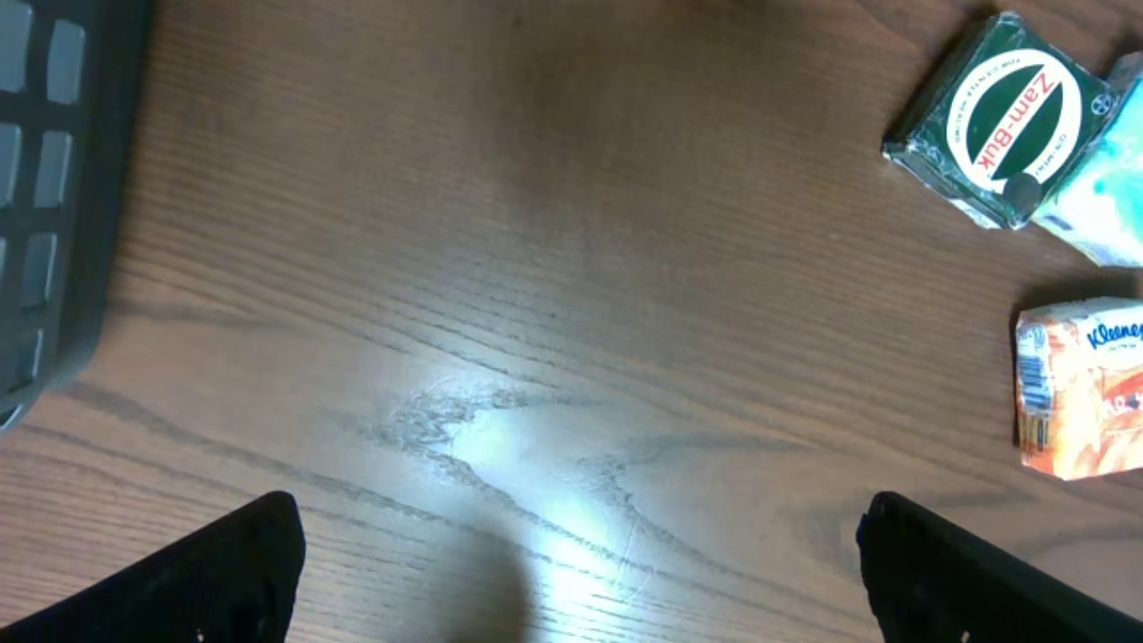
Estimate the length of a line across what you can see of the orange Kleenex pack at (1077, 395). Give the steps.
Physical size ≈ 7.9 cm
Edges: (1077, 300), (1077, 477)
Size in pixels = 477 - 300 = 177 px
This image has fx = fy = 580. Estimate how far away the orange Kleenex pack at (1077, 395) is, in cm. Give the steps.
Distance = focal length × physical size / size in pixels = 580 × 7.9 / 177 = 25.9 cm
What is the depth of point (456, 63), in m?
0.24
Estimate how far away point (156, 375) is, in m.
0.25
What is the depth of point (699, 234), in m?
0.26
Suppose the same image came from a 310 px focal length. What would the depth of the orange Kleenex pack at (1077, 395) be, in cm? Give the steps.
Distance = focal length × physical size / size in pixels = 310 × 7.9 / 177 = 13.8 cm
